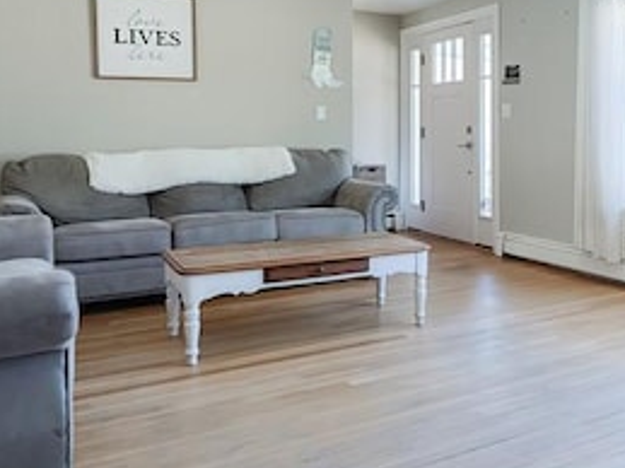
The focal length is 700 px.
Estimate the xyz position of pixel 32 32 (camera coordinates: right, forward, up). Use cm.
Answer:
(-179, 513, 137)

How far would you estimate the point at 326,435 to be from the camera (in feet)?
8.26

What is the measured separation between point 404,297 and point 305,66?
2.32m

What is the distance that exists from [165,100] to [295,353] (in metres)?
2.72

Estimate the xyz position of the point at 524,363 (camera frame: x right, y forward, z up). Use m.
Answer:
(0.94, 3.05, -0.57)

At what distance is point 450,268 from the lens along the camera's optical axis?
518 cm

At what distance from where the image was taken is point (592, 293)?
13.9 feet

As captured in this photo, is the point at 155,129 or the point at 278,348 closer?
the point at 278,348

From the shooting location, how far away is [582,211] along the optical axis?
4591 mm

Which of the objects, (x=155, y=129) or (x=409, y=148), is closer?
(x=155, y=129)

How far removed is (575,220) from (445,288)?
1.06 m

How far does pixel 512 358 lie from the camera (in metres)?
3.12

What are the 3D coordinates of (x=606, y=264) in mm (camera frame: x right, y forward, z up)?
(2013, 4547, -231)

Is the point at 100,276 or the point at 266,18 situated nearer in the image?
the point at 100,276

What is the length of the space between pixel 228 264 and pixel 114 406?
738 millimetres

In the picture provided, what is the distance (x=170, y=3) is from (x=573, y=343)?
3.80 meters

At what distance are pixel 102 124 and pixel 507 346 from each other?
3373 mm

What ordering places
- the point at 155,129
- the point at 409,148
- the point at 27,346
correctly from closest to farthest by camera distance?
the point at 27,346 → the point at 155,129 → the point at 409,148

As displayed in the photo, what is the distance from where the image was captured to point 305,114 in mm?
5830

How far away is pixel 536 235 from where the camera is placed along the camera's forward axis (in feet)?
17.2

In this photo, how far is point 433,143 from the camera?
679 cm

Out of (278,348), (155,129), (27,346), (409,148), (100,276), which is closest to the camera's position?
(27,346)

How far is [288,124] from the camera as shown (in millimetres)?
5800
